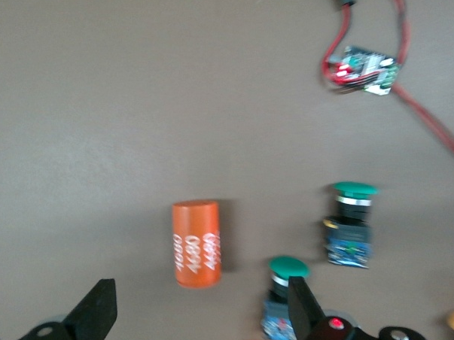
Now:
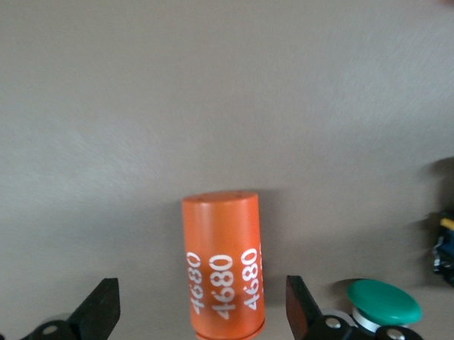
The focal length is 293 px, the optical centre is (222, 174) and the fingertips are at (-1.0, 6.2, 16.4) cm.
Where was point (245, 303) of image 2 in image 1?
[206, 264]
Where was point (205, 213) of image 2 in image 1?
[185, 212]
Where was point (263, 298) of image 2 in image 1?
[220, 265]
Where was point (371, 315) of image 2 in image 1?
[279, 274]
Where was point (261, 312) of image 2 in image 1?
[218, 273]
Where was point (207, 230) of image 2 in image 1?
[186, 222]
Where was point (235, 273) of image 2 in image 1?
[201, 247]
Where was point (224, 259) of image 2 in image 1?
[195, 239]
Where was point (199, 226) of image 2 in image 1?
[181, 220]
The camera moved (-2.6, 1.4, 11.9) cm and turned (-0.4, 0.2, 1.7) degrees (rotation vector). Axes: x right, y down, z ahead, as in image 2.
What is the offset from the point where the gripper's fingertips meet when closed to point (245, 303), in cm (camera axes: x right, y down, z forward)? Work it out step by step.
In image 1: (206, 264)
Lens distortion: small
Without the rotation = (206, 264) rotated by (0.4, -0.2, -1.7) degrees = (208, 262)
Parallax in y = 262 - 303 = -41 px
Pixels from centre = 262 - 174 = 88 px
Depth = (focal length * move down - pixels from centre * move ahead) / parallax = (293 * 1.4 - 88 * 11.9) / (-41) = (410.2 - 1047.2) / (-41) = -637 / (-41) = 15.5 cm
Right of the camera ~ 1.3 cm
Down from the camera ~ 7.0 cm
Offset = (right, down, depth) - fingertips = (1.3, 7.0, 15.5) - (-1.0, 6.2, 16.4) = (2.3, 0.8, -0.9) cm
Is that point where the fingertips would close? maybe
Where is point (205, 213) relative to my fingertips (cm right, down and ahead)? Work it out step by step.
In image 1: (185, 212)
Lens distortion: small
Without the rotation = (185, 212) rotated by (0.4, -0.2, -1.7) degrees = (185, 211)
Parallax in x = 185 - 205 = -20 px
Pixels from centre = 185 - 222 = -37 px
Depth = (focal length * move right - pixels from centre * move ahead) / parallax = (293 * (-2.6) - (-37) * 11.9) / (-20) = (-761.8 - (-440.3)) / (-20) = -321.5 / (-20) = 16.1 cm
Right of the camera = (x - centre x) * depth / focal length = (205 - 222) * 16.1 / 293 = -0.9 cm
Down from the camera = (y - centre y) * depth / focal length = (213 - 174) * 16.1 / 293 = 2.1 cm
Offset = (right, down, depth) - fingertips = (-0.9, 2.1, 16.1) - (-1.0, 6.2, 16.4) = (0.1, -4.1, -0.3) cm
Is that point where the fingertips would close? no
